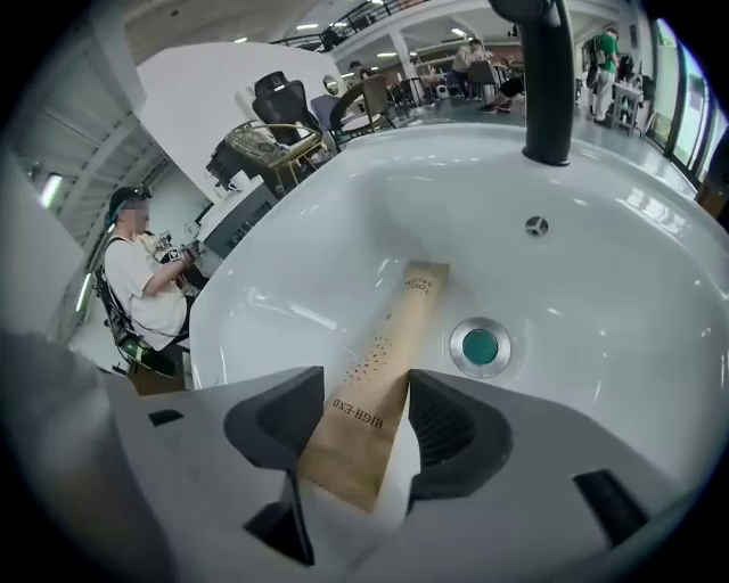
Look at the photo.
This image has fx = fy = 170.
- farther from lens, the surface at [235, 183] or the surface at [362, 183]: the surface at [235, 183]
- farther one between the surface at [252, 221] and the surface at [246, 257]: the surface at [252, 221]
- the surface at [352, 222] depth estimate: 0.197 meters
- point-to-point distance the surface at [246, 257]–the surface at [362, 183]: 0.170 meters
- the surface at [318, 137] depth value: 0.792 meters
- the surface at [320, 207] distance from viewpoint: 0.189 meters
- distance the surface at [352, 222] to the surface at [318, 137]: 1.014 meters
